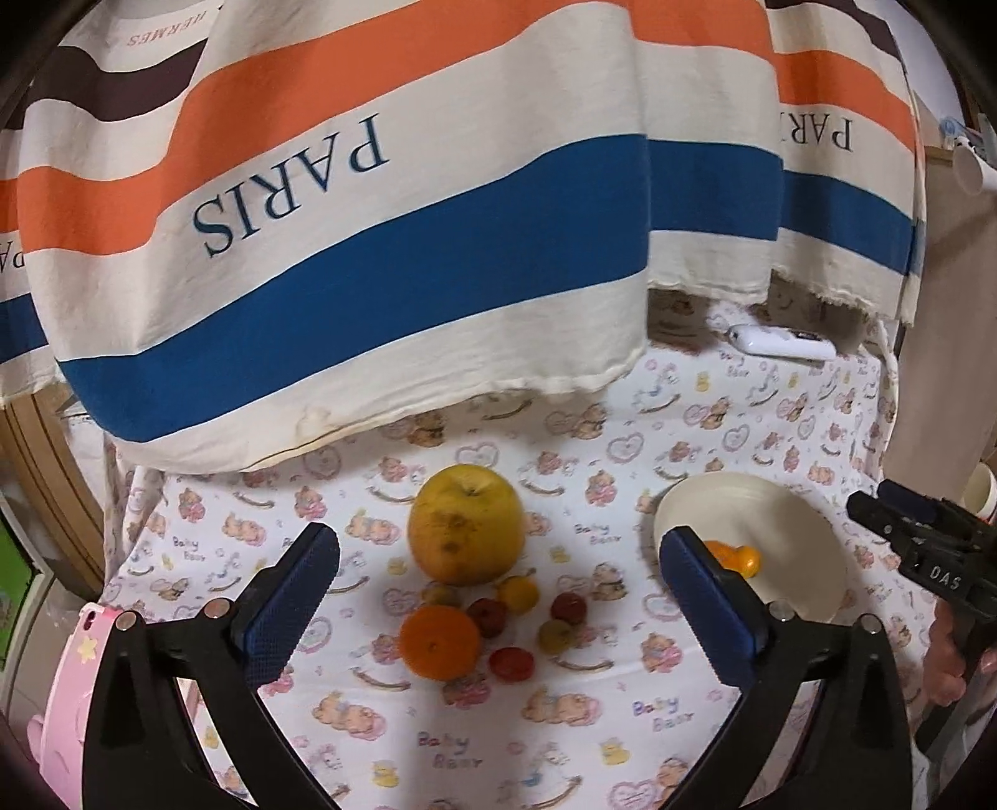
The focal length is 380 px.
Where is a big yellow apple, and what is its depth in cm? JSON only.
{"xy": [465, 518], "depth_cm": 23.9}
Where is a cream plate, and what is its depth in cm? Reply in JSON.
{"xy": [732, 507], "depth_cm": 31.5}
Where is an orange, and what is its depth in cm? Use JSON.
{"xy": [437, 639], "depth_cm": 19.1}
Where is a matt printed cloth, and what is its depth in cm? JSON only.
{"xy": [281, 228], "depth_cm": 17.5}
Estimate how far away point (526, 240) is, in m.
0.166
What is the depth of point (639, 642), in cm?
21.8
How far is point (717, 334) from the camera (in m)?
0.336
